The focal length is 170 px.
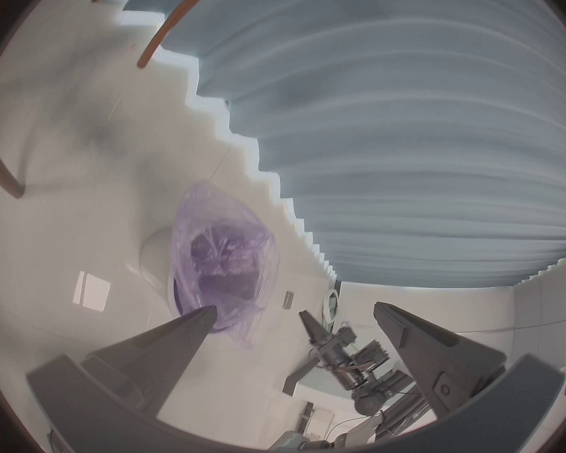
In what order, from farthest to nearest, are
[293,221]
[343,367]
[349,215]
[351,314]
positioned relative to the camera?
1. [351,314]
2. [293,221]
3. [349,215]
4. [343,367]

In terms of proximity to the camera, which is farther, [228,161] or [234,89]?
[228,161]

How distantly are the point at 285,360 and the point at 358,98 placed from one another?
4.884ft

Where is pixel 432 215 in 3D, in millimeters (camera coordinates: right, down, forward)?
(734, -52, 641)

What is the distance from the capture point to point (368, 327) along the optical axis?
184.7cm

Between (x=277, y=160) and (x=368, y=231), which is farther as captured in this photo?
(x=368, y=231)

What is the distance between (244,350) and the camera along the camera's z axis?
667 mm

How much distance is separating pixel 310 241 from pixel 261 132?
93.8cm

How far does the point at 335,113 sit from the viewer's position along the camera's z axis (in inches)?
17.92

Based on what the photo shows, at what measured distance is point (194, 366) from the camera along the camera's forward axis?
17.33 inches

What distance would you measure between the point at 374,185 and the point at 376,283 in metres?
1.841

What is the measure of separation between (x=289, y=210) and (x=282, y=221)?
0.098 metres

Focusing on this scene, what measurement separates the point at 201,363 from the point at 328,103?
36.33 inches

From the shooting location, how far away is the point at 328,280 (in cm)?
195.1

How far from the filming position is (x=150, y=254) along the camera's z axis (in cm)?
36.7

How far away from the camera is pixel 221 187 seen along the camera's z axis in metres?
0.580

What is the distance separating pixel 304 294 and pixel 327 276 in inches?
25.99

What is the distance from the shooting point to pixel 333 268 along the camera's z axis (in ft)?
6.113

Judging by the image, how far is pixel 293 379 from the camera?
1.053 m

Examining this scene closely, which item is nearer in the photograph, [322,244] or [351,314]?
[322,244]

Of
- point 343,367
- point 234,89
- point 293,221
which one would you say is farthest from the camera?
point 293,221

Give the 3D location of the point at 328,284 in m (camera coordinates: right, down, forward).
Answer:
(0.557, 0.714, 1.962)

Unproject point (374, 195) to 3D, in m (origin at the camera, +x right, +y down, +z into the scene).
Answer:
(0.389, -0.133, 0.650)
